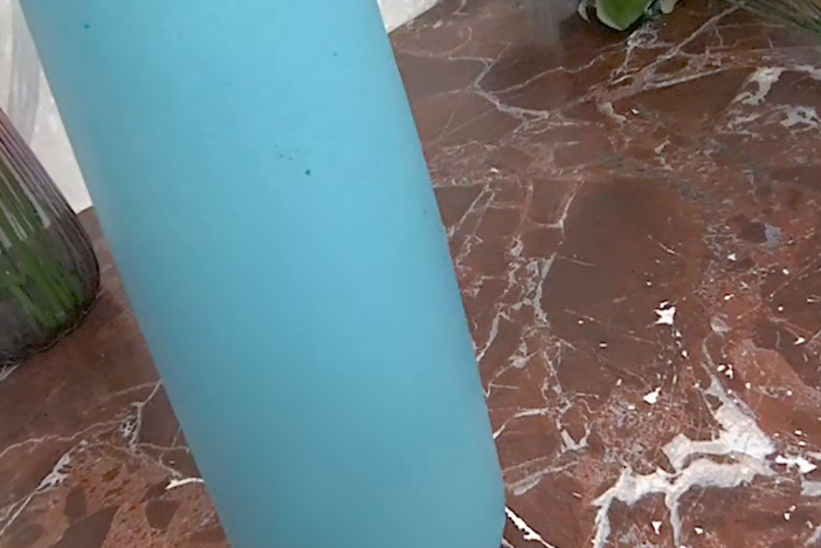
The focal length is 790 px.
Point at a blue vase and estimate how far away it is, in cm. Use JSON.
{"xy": [250, 237], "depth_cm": 17.8}
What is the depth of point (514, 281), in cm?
40.3
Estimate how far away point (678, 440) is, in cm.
30.6
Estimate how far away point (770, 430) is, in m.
0.301
